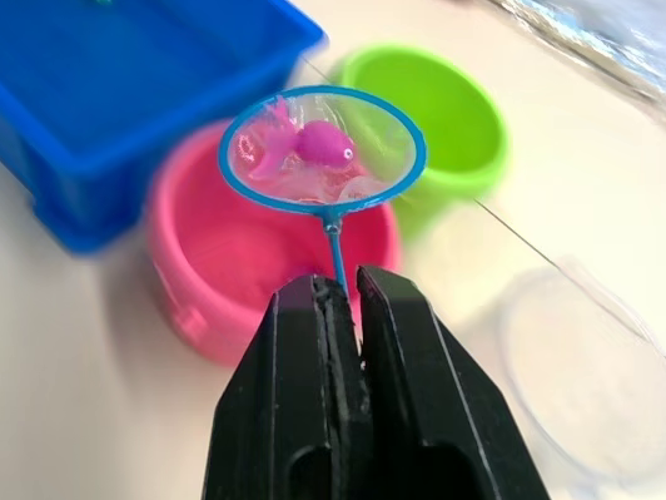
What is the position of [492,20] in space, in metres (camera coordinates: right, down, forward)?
(0.181, -0.261, 0.557)

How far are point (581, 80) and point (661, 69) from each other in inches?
5.11

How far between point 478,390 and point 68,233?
25.8cm

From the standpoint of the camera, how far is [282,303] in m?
0.075

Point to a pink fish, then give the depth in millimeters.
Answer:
[319,143], 192 millimeters

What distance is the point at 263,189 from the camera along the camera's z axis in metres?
0.180

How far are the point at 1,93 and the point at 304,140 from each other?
143 millimetres

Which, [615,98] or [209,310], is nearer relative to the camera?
[209,310]

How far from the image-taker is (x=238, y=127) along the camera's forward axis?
192mm

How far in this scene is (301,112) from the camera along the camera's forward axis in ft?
0.650

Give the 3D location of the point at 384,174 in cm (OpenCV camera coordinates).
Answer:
(1.9, -2.8, 18.5)

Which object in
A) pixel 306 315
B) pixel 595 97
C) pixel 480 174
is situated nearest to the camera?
pixel 306 315

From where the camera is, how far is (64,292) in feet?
0.837

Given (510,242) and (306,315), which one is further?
(510,242)

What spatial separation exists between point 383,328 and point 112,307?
22.8 cm

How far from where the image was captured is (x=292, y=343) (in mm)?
66

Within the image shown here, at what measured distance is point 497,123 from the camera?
12.69 inches

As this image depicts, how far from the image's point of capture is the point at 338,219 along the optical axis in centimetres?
18.0
